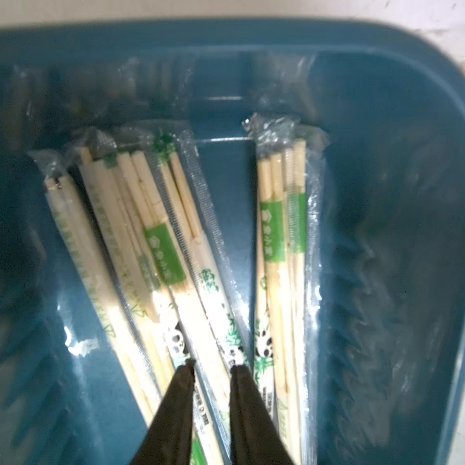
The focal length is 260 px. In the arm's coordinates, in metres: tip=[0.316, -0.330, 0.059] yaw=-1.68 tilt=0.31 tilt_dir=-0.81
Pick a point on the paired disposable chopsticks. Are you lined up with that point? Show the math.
Paired disposable chopsticks: at (183, 305)
Going straight down, the gripper lands at: (199, 321)
Gap right in the image ≈ -0.008 m
Gap up in the image ≈ 0.008 m
Image right, in the arm's axes = (cos(yaw), sin(yaw)) = (cos(-1.68), sin(-1.68)) = (-0.109, -0.994)
Image up, in the arm's axes = (-sin(yaw), cos(yaw)) = (0.994, -0.109)
Move = gap right × image right + gap up × image up = -0.008 × (-0.109, -0.994) + 0.008 × (0.994, -0.109) = (0.009, 0.007) m
Goal = tip + move = (0.316, -0.330) + (0.009, 0.007) = (0.325, -0.323) m
Length of the move = √(0.009² + 0.007²) = 0.011 m
Lined up (within 0.02 m)? 0.011 < 0.02, so yes
